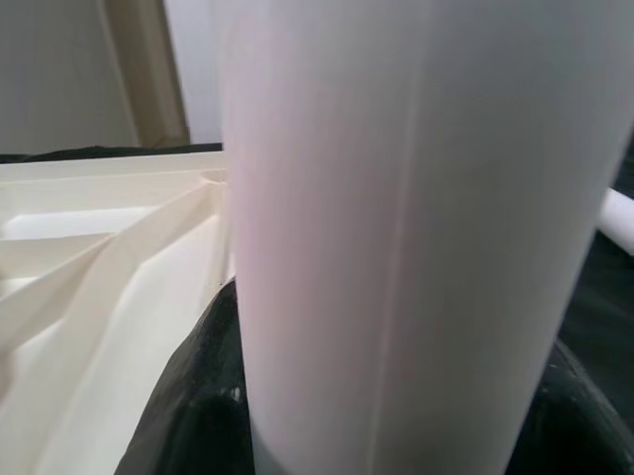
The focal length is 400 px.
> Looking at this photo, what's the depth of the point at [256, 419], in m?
0.060 m
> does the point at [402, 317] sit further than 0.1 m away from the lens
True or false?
false
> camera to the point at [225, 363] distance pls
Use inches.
2.4 in
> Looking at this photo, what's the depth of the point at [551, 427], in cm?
6.1 cm
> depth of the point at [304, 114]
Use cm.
4.7 cm
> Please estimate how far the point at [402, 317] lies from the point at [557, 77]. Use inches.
1.3 in
